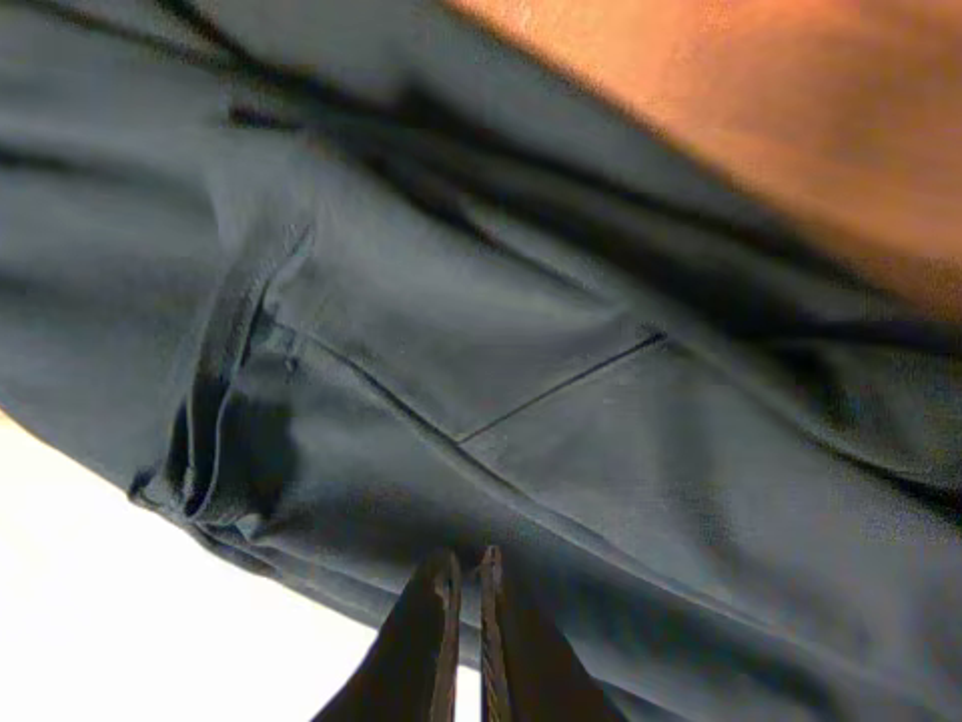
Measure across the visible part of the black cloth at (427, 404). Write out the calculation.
Physical size ≈ 17.1 cm
Edge pixels: (320, 600), (595, 101)
Apparent size = √((595 − 320)² + (600 − 101)²) = 570 px
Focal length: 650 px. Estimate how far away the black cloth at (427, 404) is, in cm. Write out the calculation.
Depth = focal length × physical size ÷ apparent size = 650 × 17.1 ÷ 570 = 19.5 cm
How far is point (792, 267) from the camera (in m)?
0.161
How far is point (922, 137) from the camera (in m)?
0.149
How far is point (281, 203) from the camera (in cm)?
18.0
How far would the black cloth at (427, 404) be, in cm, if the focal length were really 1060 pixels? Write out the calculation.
Depth = focal length × physical size ÷ apparent size = 1060 × 17.1 ÷ 570 = 31.8 cm
